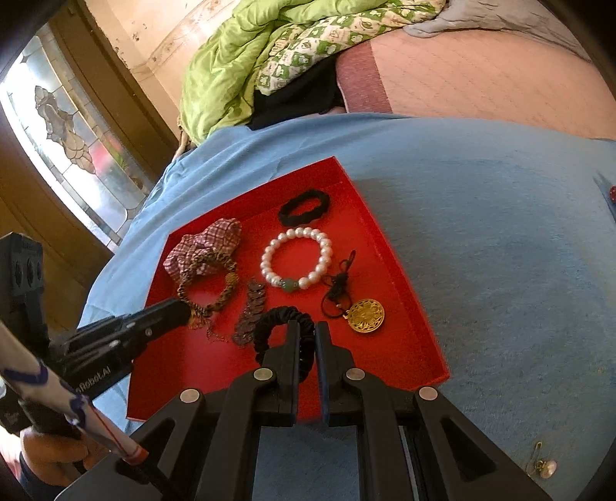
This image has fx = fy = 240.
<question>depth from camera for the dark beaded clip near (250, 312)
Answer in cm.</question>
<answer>around 18.5 centimeters</answer>
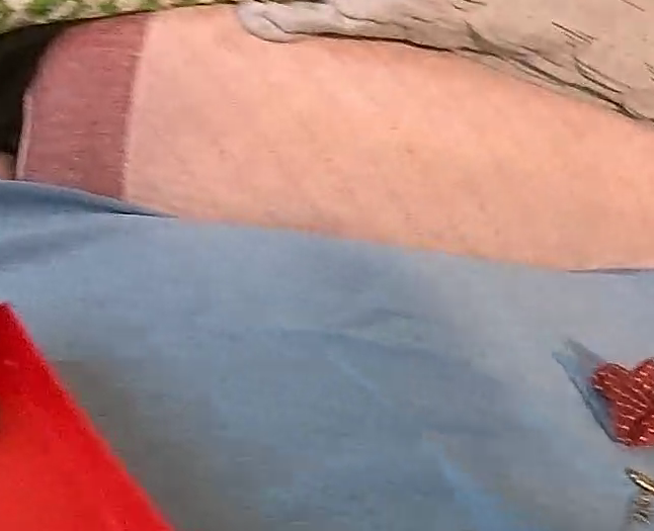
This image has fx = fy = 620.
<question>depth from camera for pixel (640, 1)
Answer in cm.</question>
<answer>around 63.5 centimeters</answer>
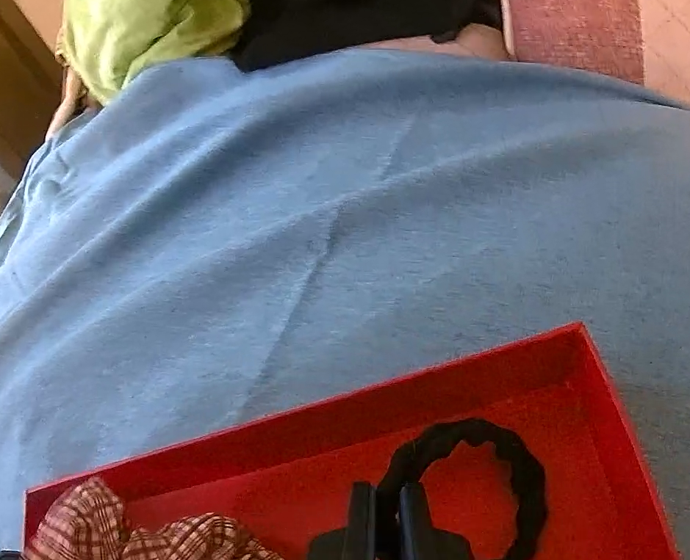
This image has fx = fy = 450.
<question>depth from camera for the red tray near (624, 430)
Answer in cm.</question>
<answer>around 10.0 centimeters</answer>
